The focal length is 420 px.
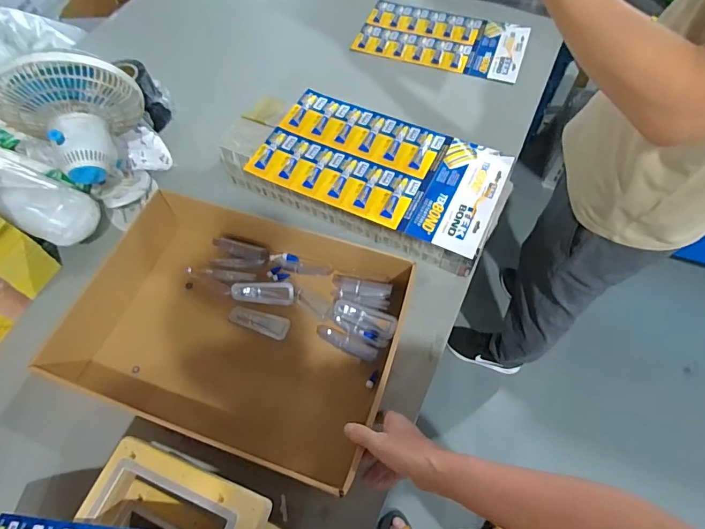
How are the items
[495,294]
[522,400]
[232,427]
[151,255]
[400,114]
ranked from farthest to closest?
[495,294], [522,400], [400,114], [151,255], [232,427]

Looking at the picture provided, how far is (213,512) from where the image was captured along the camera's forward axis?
0.496m

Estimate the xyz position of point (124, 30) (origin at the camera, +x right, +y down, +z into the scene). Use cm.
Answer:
(-65.0, -66.7, 121.0)

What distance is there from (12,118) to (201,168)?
328mm

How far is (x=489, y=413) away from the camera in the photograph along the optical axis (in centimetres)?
138.8

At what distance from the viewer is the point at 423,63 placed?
1.047 m

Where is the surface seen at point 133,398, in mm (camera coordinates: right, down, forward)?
(-345, 211, 667)

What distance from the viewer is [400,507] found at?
1.226 m

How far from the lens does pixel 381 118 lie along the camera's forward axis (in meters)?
0.798

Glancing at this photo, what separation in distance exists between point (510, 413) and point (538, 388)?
0.142 m

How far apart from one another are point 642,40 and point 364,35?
2.643 feet

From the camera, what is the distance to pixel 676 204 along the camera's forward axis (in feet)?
2.001

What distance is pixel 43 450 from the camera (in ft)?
2.090

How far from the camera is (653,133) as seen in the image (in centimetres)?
45.3

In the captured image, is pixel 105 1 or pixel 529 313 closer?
pixel 529 313

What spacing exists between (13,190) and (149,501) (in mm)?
535

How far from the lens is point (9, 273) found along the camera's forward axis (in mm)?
695

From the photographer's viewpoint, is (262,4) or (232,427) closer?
(232,427)

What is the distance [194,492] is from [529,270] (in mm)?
787

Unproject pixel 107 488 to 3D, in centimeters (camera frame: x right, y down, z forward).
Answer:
(-29.5, 27.0, 51.1)

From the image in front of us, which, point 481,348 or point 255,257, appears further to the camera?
point 481,348

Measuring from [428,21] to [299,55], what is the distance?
1.177ft

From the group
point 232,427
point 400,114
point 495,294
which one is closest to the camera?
point 232,427
